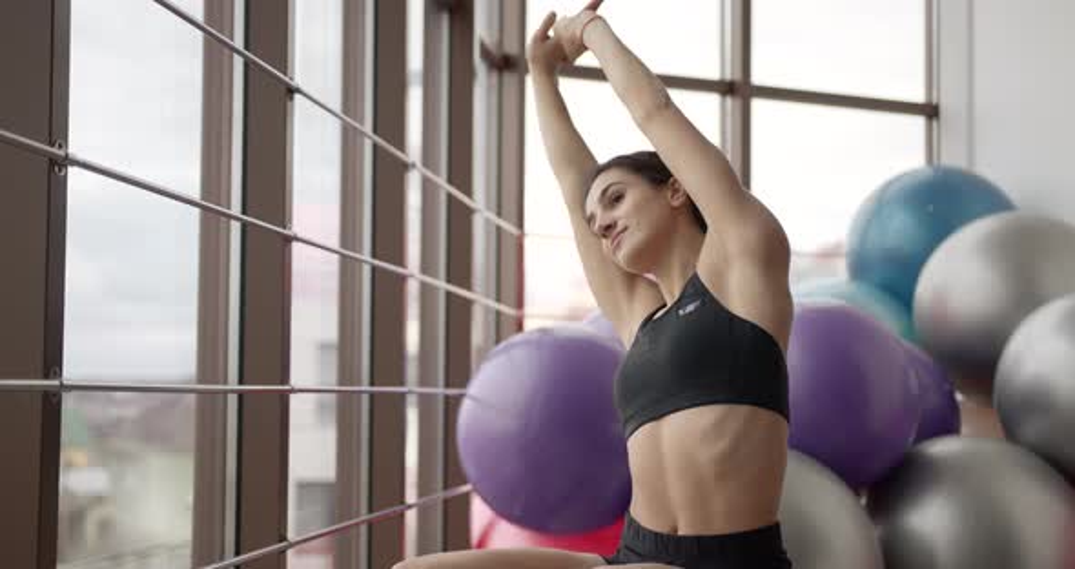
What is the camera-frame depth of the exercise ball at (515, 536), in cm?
271.2
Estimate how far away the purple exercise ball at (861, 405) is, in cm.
251.0
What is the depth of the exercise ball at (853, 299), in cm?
381.6
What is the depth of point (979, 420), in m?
3.588
